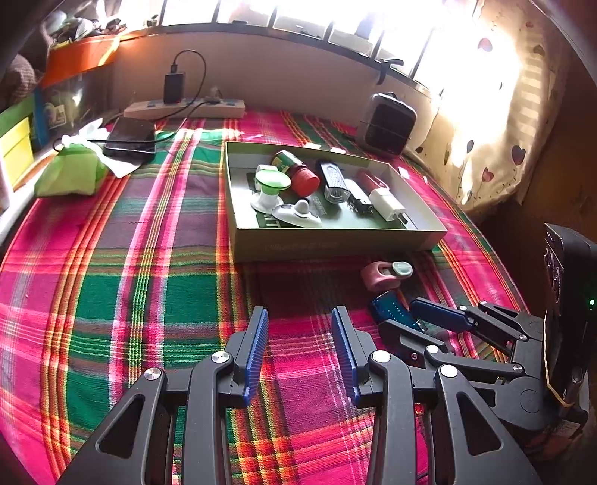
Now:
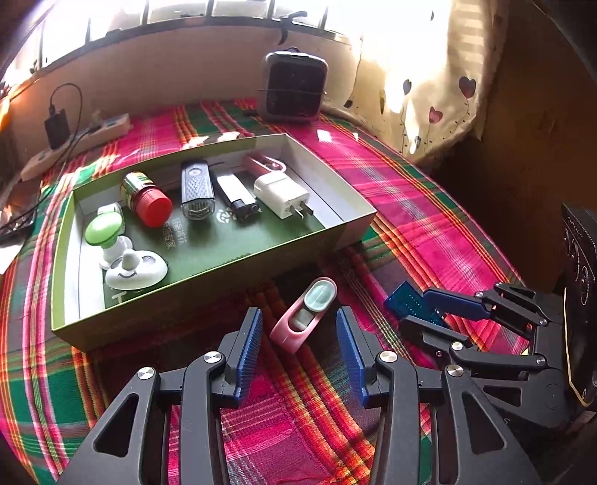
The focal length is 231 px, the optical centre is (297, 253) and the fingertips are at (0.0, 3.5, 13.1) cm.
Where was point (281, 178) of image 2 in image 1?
[388, 194]
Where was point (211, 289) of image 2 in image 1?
[355, 244]
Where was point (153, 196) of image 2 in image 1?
[310, 173]
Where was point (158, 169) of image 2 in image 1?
[300, 157]
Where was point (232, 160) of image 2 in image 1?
[350, 171]
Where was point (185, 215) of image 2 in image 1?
[324, 196]
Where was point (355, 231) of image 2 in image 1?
[432, 241]
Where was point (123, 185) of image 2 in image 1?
[279, 157]
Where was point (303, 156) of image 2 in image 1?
[400, 184]
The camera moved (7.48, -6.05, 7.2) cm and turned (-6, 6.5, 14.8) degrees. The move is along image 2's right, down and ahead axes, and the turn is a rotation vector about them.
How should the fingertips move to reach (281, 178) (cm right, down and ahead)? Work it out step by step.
Match in image 1: (388, 194)
Lens distortion: too large to triangulate
Depth ≈ 20.3 cm
Right of the camera ≈ -1.5 cm
Down from the camera ≈ -6.9 cm
From the fingertips = (right, down, depth) − fingertips = (-1.5, -6.9, 20.3) − (0.0, 3.5, 13.1) = (-1.5, -10.4, 7.2) cm
Would closing now pinch that exact spot? no
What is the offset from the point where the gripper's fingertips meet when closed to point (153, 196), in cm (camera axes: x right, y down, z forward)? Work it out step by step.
Match in image 1: (310, 173)
Lens distortion: too large to triangulate
Depth ≈ 14.9 cm
Right of the camera ≈ -11.2 cm
Down from the camera ≈ -4.5 cm
From the fingertips = (right, down, depth) − fingertips = (-11.2, -4.5, 14.9) − (0.0, 3.5, 13.1) = (-11.2, -8.0, 1.8) cm
Would closing now pinch that exact spot? no
